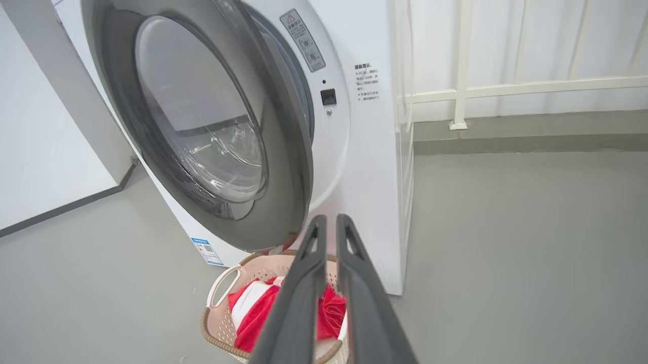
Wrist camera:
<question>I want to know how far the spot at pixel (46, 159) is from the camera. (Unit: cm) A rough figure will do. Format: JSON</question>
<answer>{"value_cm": 140}</answer>
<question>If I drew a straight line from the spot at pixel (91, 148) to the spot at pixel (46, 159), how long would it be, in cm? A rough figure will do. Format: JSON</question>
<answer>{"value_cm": 24}</answer>
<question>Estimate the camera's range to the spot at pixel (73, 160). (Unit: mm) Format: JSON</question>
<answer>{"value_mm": 1464}</answer>
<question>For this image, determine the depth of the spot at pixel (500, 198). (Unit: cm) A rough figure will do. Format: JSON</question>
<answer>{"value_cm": 76}</answer>
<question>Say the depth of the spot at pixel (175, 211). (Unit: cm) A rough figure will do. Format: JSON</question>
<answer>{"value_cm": 66}</answer>
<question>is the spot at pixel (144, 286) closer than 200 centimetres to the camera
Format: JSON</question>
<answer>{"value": true}</answer>
